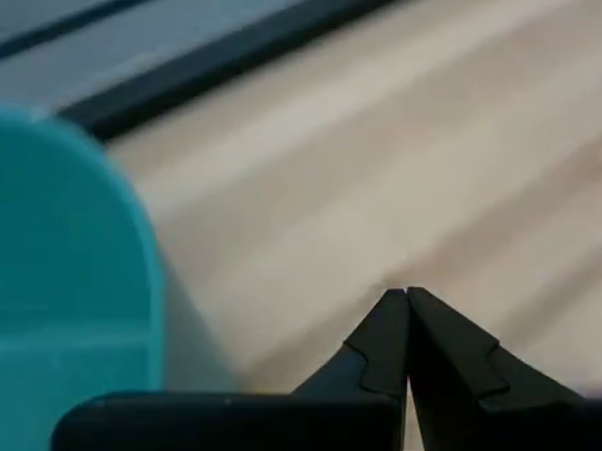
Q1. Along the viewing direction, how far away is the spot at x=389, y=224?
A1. about 8.4 inches

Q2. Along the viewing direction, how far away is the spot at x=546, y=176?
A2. about 8.6 inches

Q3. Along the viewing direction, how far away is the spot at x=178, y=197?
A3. about 9.0 inches

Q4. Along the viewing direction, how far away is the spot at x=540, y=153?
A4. about 8.8 inches

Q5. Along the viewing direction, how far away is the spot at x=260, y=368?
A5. about 7.5 inches

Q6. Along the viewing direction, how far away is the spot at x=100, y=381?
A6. about 7.8 inches

